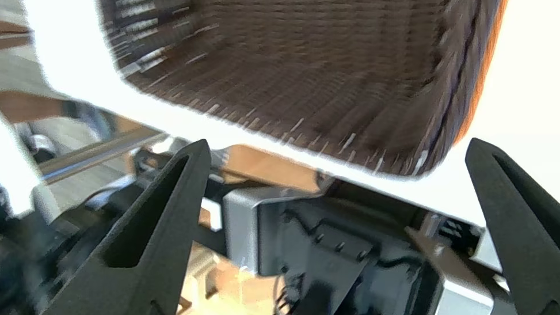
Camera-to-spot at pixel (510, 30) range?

31.1 centimetres

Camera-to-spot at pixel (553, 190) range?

33.0 centimetres

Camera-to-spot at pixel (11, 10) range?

213.1 centimetres

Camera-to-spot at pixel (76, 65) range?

70.0 centimetres

